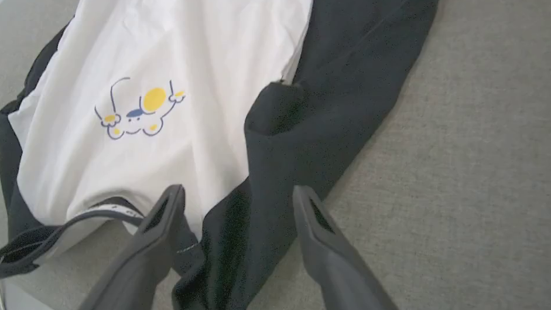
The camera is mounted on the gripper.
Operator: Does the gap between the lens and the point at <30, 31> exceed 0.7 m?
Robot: No.
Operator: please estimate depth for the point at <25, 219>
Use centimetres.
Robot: About 22.3 cm.
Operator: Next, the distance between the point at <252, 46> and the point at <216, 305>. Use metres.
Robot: About 0.194 m apart.
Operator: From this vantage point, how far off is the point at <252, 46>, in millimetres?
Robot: About 241 mm from the camera.
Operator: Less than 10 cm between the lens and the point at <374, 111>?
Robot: No.
